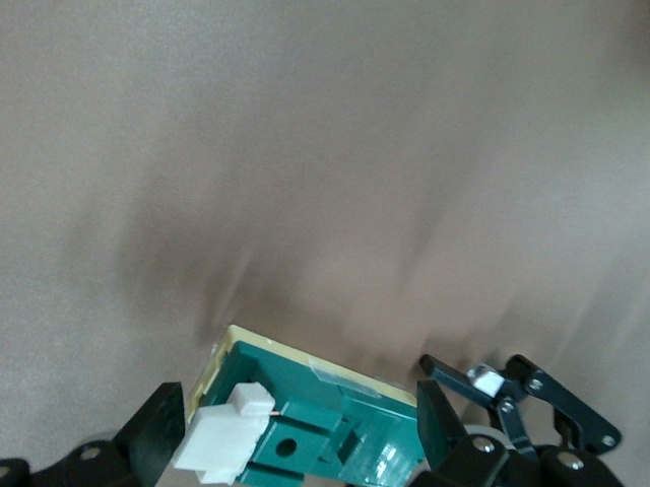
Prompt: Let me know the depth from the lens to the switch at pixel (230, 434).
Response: I'd say 5.5 in.

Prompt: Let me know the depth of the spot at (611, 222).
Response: I'd say 10.1 in.

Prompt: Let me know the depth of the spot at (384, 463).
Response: I'd say 7.7 in.

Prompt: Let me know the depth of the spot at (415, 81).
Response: I'd say 7.3 in.

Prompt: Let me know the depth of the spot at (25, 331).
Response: I'd say 6.2 in.

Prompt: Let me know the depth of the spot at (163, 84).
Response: I'd say 6.0 in.

